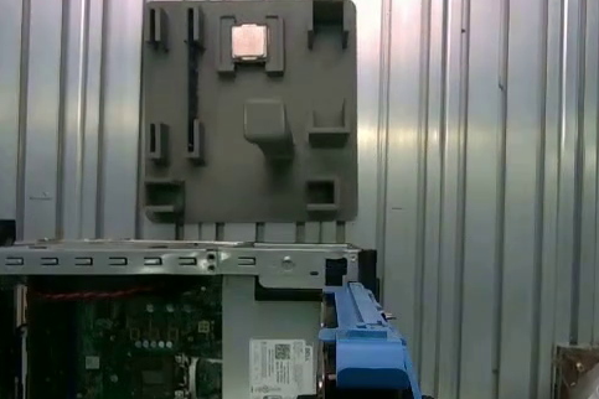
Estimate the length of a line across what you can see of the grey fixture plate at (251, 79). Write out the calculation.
Real size ≈ 21.6 cm
Edges: (249, 1), (249, 221)
Size in pixels = 221 - 1 = 220 px
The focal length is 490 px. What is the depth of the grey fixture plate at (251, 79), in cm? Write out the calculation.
Depth = focal length · real size / size in pixels = 490 · 21.6 / 220 = 48.1 cm
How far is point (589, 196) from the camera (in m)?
0.495
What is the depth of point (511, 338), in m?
0.493
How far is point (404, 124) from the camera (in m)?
0.492
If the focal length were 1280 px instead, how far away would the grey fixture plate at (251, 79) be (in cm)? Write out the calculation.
Depth = focal length · real size / size in pixels = 1280 · 21.6 / 220 = 125.7 cm
